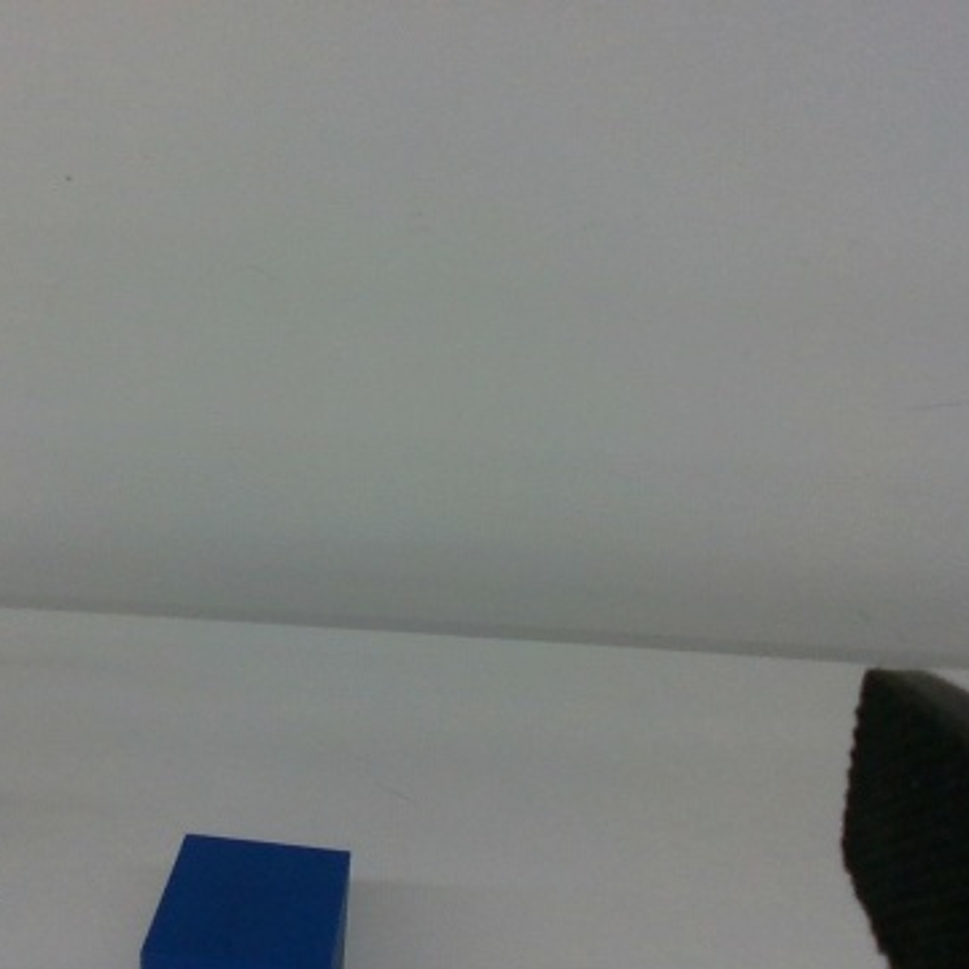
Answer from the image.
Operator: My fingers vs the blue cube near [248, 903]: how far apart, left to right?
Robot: Something like 4.2 cm left.
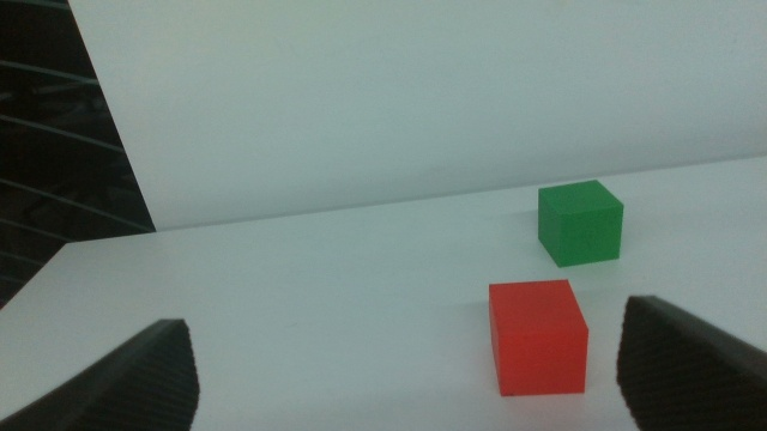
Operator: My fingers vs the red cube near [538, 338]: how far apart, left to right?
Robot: Something like 8.2 cm right.
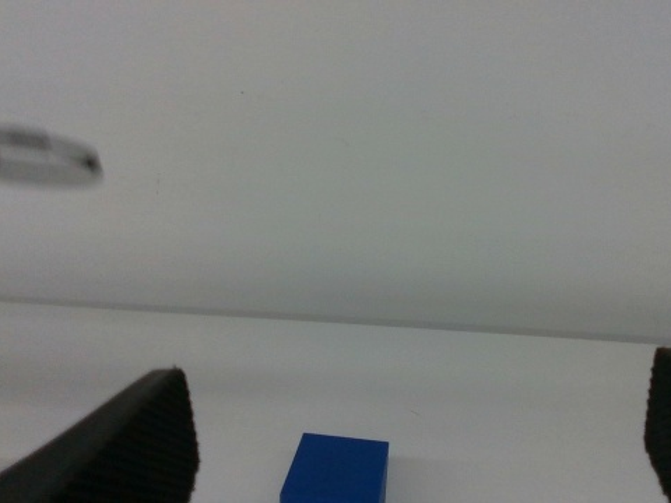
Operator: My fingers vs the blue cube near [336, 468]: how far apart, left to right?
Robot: Something like 4.3 cm left.
